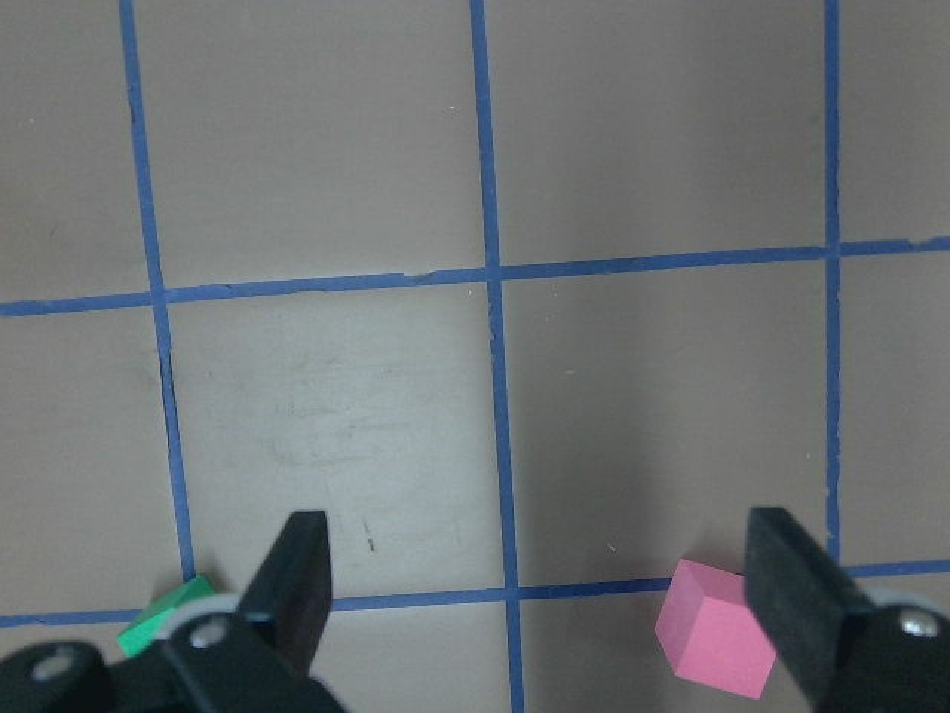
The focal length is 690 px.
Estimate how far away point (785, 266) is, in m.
0.489
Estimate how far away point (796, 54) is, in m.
0.474
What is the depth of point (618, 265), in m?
0.489
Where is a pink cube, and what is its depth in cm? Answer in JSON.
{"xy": [717, 646], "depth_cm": 45.5}
